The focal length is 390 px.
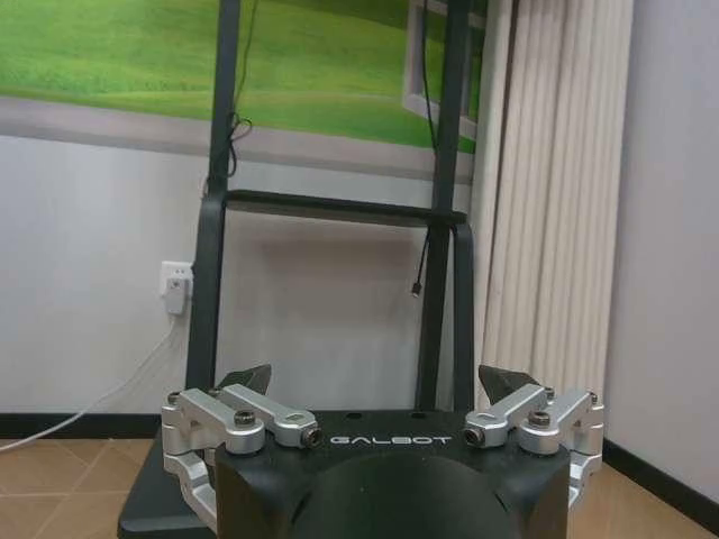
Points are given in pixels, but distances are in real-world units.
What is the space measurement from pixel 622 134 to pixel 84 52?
1.159 metres

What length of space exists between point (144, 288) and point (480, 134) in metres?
0.809

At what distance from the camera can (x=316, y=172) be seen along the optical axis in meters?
0.872

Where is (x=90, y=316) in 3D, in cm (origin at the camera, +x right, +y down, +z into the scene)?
(-55.5, 13.3, 80.4)

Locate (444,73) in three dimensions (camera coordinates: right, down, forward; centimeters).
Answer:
(18.7, -38.4, 83.2)

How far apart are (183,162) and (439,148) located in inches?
21.46

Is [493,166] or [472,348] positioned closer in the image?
[472,348]

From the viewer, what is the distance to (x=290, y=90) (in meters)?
0.852

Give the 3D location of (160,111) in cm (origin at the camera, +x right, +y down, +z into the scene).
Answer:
(-41.0, -29.4, 80.7)

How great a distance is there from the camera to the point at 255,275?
86.3 cm

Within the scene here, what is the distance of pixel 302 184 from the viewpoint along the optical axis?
2.851ft

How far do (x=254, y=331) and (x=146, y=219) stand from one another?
0.330 m

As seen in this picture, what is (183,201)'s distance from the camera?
82.6 cm

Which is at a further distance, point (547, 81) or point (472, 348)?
point (547, 81)

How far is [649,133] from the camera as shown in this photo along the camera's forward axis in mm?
845

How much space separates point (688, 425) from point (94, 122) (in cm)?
131.7

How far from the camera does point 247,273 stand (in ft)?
2.820

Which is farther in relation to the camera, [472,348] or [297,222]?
[297,222]

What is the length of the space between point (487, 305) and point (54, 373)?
0.918 metres

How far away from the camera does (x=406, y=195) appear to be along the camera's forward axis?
2.994 feet

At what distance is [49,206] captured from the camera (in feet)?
2.562
